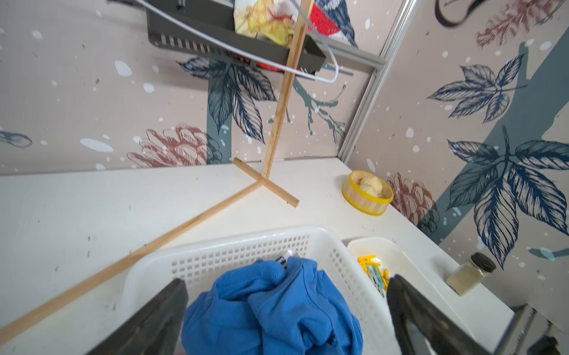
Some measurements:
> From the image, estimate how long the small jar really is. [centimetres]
The true length of the small jar, not its pixel size, is 11.2 cm.
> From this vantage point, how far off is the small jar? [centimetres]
In camera coordinates, the small jar has a depth of 48.2 cm.
